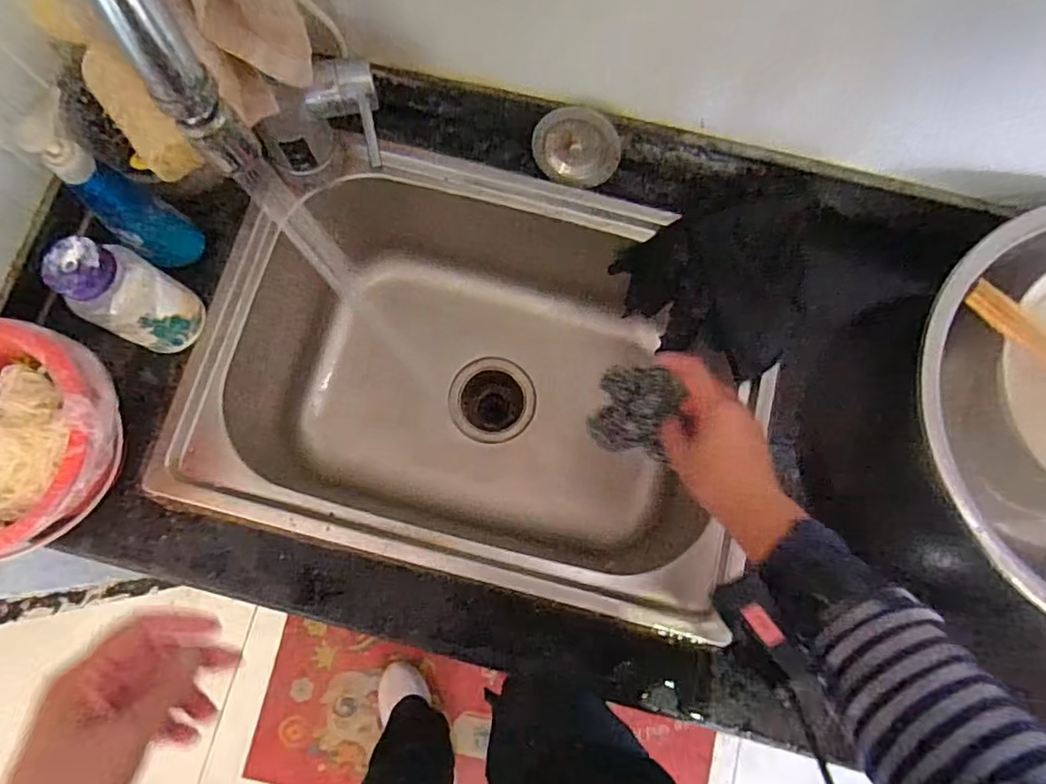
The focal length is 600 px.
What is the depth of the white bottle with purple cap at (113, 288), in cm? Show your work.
Edge pixels: (44, 254), (200, 332)
Actual span ≈ 14.7 cm
Apparent span = √((200 - 44)² + (332 - 254)²) = 174 px
Distance from the camera = focal length × actual span / apparent span = 600 × 14.7 / 174 = 50.7 cm
